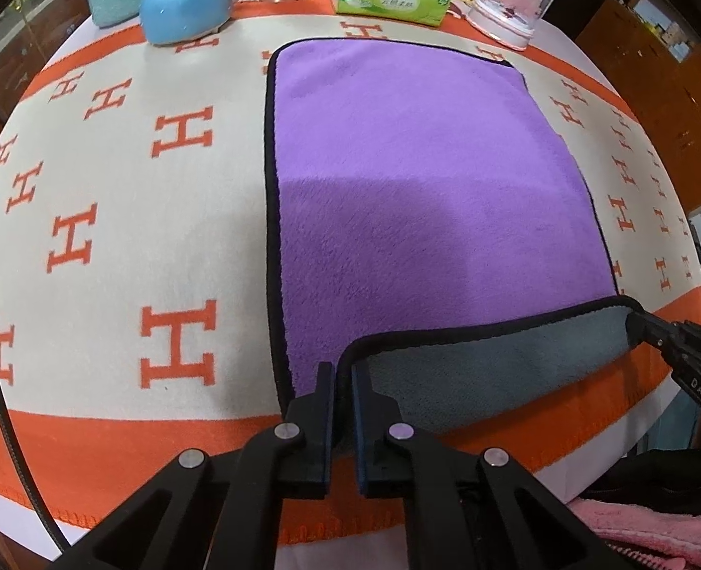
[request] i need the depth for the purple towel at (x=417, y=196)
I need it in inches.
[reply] roughly 7.2 inches
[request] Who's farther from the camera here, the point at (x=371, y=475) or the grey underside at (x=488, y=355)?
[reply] the grey underside at (x=488, y=355)
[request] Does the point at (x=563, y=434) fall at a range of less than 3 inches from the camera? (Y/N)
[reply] N
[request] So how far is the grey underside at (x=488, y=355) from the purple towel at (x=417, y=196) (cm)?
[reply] roughly 10.4 centimetres
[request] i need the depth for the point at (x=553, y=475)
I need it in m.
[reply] roughly 0.155 metres
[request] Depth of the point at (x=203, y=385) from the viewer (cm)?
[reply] roughly 13.8 centimetres
